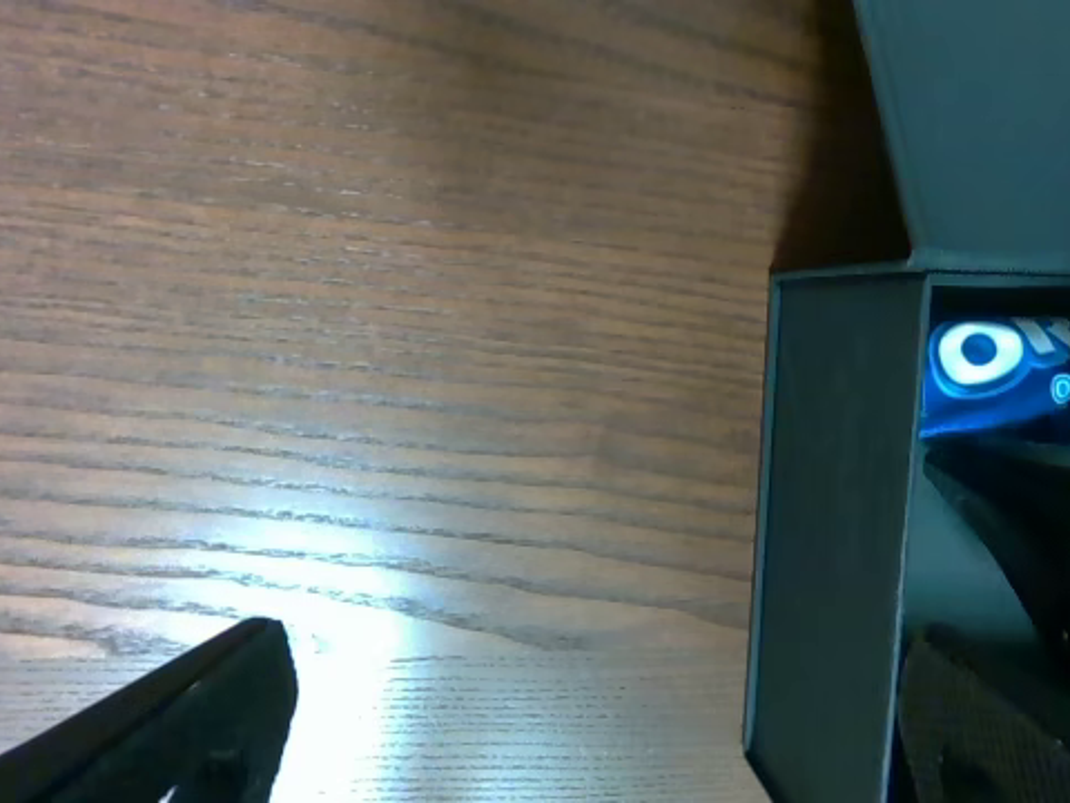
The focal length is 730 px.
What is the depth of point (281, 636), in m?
0.10
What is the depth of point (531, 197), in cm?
23.1
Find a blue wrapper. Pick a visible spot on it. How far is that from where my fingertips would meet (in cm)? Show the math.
Where the fingertips would meet: at (584, 659), depth ≈ 9.5 cm
Blue wrapper: at (1028, 375), depth ≈ 22.5 cm
Forward = object depth - fingertip depth = 22.5 - 9.5 = 13.0 cm
Right of the fingertips ≈ 13.8 cm
Down from the fingertips ≈ -4.2 cm
Straight-line distance = sqrt(forward^2 + right^2 + down^2) = sqrt(13.0^2 + 13.8^2 + (-4.2)^2) = 19.4 cm
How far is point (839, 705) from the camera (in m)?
0.21
